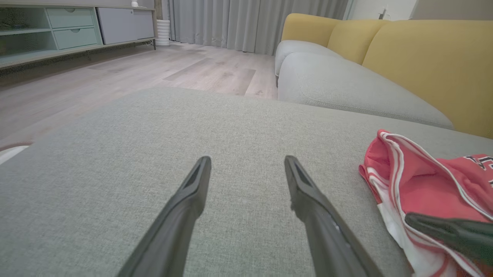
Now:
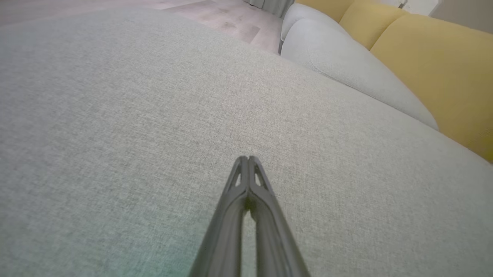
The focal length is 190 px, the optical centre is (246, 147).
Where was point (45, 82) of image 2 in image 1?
[73, 178]
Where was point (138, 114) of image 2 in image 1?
[143, 190]
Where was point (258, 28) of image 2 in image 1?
[254, 70]
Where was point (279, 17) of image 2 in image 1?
[271, 55]
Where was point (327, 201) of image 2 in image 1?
hidden
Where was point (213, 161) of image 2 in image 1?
[207, 220]
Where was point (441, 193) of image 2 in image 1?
hidden
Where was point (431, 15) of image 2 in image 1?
[411, 17]
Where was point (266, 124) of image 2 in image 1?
[254, 173]
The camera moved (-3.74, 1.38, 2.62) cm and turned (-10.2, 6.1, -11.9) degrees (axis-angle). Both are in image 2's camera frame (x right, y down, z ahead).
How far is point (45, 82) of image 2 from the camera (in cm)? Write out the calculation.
Same point in image 1: (73, 178)
Lens distortion: too large to triangulate
Depth by eye ≈ 14.7 cm
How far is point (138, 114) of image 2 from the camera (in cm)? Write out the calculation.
Same point in image 1: (143, 190)
Lens distortion: small
With the camera's turn undone = (143, 190) rotated by (10.2, -6.1, 11.9) degrees = (113, 132)
Shift in x = 113 - 138 = -25 px
Pixels from centre = 113 - 246 = -133 px
Depth = (focal length * move right - pixels from centre * move ahead) / shift = (190 * (-3.74) - (-133) * 2.62) / (-25) = (-710.6 - (-348.46)) / (-25) = -362.14 / (-25) = 14.5 cm
